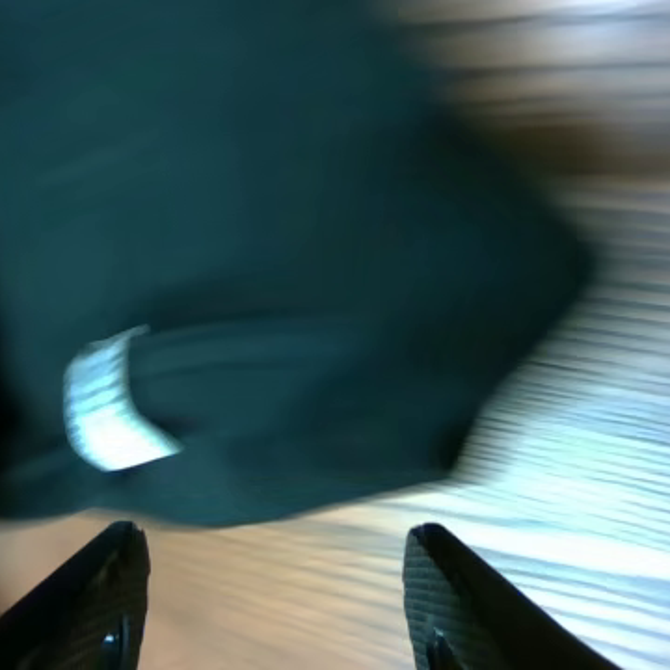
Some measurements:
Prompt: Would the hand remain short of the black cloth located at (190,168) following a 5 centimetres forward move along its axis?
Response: Yes.

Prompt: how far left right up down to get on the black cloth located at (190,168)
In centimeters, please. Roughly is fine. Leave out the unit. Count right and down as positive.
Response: [-3, -4]

